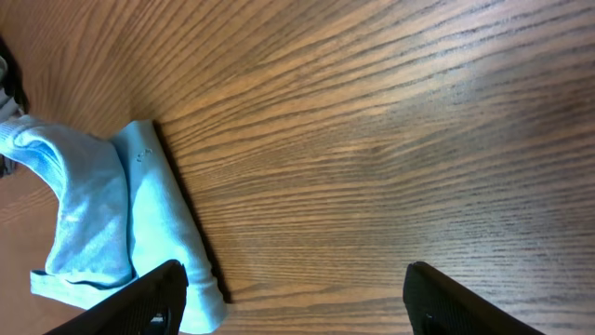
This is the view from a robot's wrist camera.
Ignoring sideways offset, the blue cloth located at column 125, row 223 is ahead of the fingertips along the gripper's pointing direction by 14.6 centimetres.
The blue cloth located at column 125, row 223 is positioned to the gripper's left.
